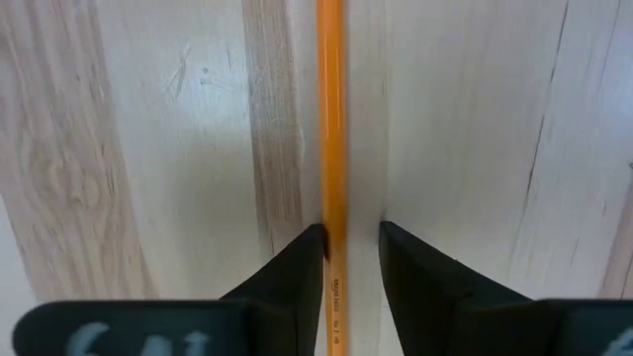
[INFO] farther of the spot at pixel column 403, row 85 and the spot at pixel column 238, row 294: spot at pixel column 403, row 85
[INFO] the spot at pixel column 360, row 60 camera range (cm): 9.2
[INFO] the spot at pixel column 113, row 108 camera depth (cm): 10.0
[INFO] lens-to-spot at pixel column 529, row 134 distance (cm): 9.6
